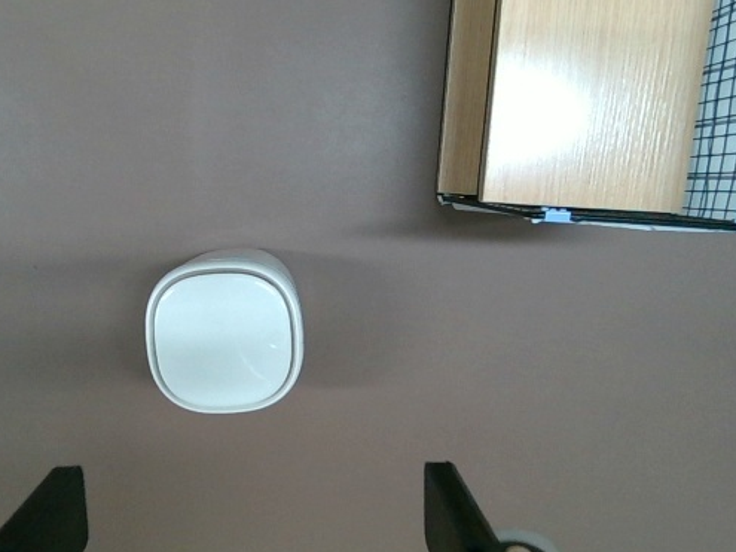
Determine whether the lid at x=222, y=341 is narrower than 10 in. Yes
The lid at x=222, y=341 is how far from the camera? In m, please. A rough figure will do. About 0.48 m
